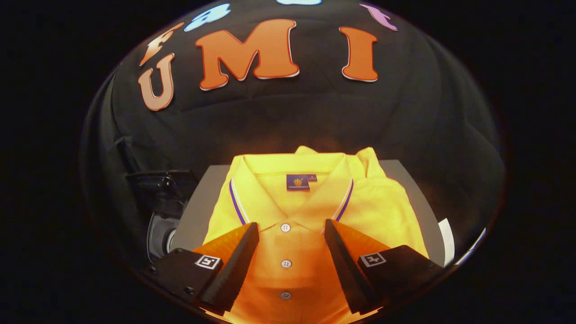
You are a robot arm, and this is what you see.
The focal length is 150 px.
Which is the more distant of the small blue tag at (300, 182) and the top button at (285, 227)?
the small blue tag

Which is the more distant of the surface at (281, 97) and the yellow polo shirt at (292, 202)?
the surface at (281, 97)

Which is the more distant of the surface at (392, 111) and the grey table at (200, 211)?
the surface at (392, 111)

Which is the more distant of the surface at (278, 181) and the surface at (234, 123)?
the surface at (234, 123)

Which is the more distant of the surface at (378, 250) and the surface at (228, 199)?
the surface at (228, 199)

